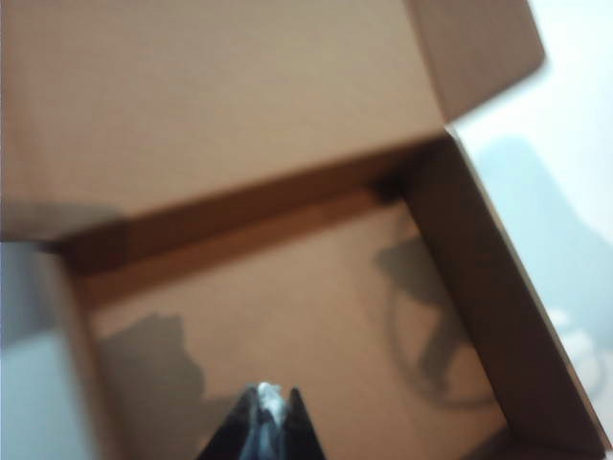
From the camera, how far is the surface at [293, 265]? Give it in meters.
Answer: The depth is 0.250 meters.
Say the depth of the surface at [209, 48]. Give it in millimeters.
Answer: 192 millimeters from the camera.
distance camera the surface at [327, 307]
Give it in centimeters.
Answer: Its depth is about 25.0 centimeters.
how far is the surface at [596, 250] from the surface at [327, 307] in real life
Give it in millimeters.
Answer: Best guess: 231 millimeters.
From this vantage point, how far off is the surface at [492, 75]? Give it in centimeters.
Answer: 23.6 centimeters, roughly.
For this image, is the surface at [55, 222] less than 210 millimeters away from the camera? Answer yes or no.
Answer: Yes.
